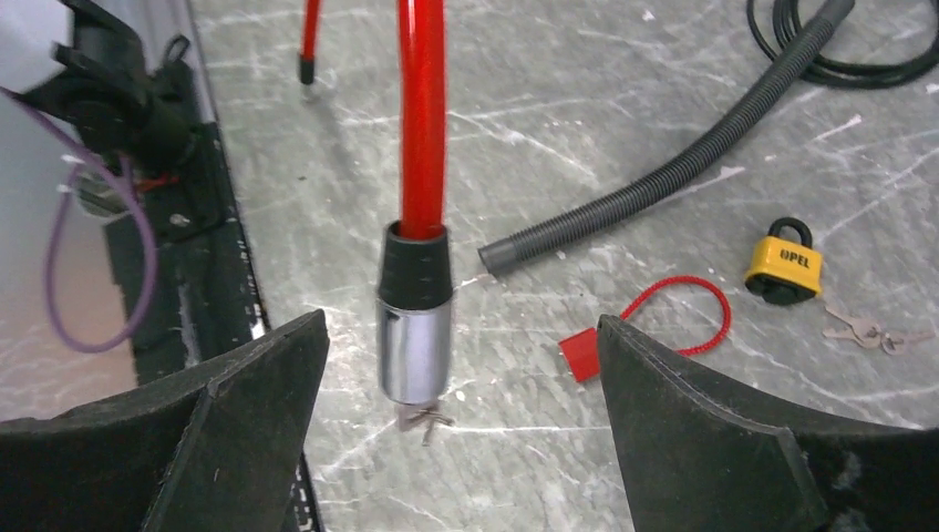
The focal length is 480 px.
To line the gripper up with the key located at (898,340), it needs to move 32.2 cm to the right.
Along the gripper's pointing direction, the yellow plastic-cased padlock located at (784,274) lies ahead of the fingertips by 14.2 cm.
